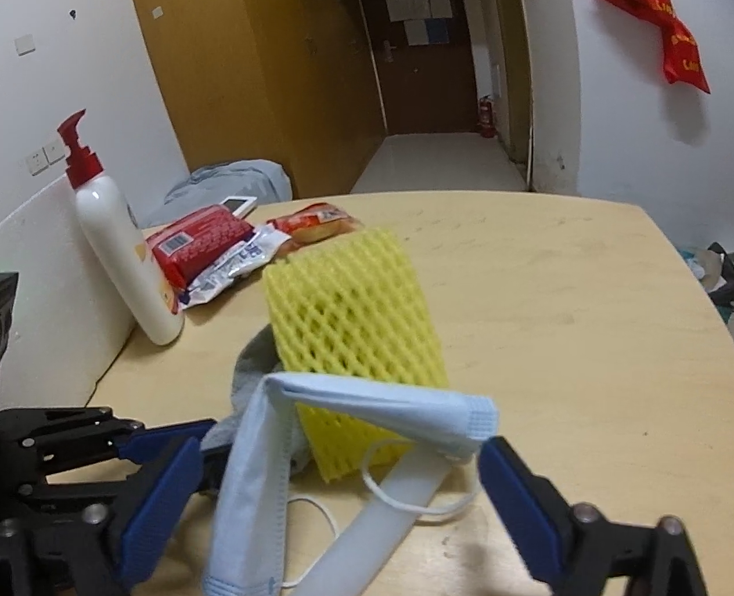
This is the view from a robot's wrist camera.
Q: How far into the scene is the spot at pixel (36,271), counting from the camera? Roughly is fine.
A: 0.18 m
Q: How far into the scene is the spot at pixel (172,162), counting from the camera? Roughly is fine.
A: 1.54 m
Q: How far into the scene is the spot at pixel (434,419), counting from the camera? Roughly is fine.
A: 0.12 m
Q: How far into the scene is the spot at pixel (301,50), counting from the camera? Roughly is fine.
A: 1.64 m
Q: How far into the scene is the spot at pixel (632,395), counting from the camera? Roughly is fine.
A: 0.16 m
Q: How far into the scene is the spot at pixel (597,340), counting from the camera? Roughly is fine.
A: 0.20 m
